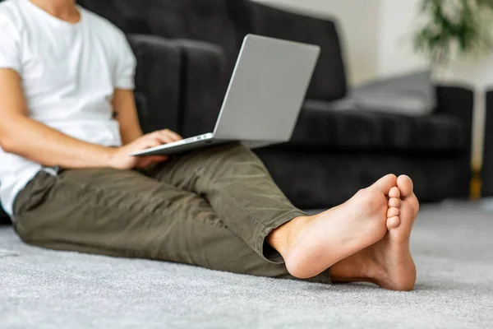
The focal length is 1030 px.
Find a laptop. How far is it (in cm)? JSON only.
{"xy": [258, 97], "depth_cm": 194.0}
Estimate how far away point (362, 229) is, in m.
1.63
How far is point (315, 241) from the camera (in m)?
1.64
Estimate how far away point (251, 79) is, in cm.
190.0
